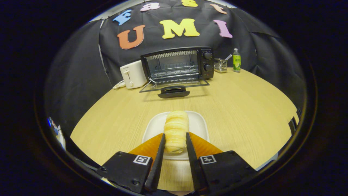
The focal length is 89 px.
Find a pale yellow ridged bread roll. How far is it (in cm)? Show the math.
Position in the image: (175, 128)
Edges: (163, 132), (187, 132)
Apparent span = 187 - 163 = 24 px
Real span ~ 4.0 cm
Depth = focal length * real span / apparent span = 89 * 4.0 / 24 = 14.8 cm
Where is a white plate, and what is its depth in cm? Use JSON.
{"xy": [201, 122], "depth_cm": 19.3}
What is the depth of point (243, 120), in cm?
17.0
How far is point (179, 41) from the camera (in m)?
0.596
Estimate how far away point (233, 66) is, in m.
0.496
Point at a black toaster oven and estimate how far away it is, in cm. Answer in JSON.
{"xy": [177, 65], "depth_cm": 55.9}
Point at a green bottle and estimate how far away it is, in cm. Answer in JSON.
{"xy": [236, 60], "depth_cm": 44.8}
